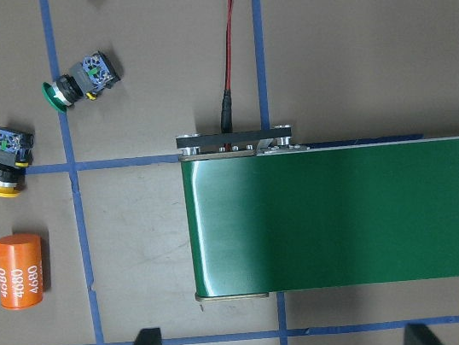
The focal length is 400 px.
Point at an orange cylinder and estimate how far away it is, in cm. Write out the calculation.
Pixel: (18, 250)
Edges: (18, 234), (21, 308)
Span in the image = sqrt((21 - 18)**2 + (308 - 234)**2) = 74 px
True span ~ 8.9 cm
Distance = focal length * true span / span in the image = 400 * 8.9 / 74 = 48.1 cm
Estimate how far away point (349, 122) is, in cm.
47.0
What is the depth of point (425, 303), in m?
0.509
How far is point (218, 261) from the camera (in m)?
0.423
